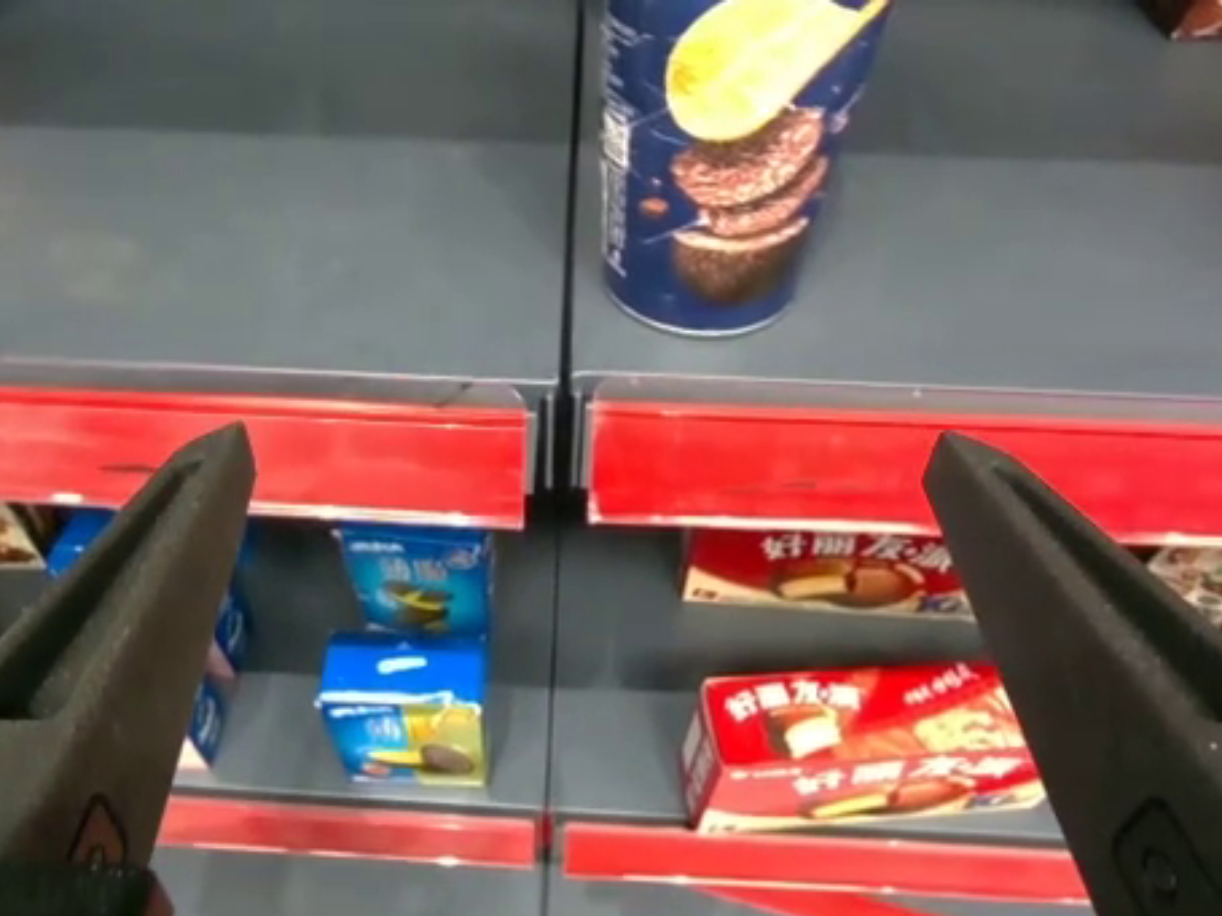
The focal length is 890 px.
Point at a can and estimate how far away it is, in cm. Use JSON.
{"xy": [737, 76], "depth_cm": 22.6}
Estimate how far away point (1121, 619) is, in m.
0.092
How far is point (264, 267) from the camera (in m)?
0.313
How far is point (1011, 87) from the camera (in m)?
0.385
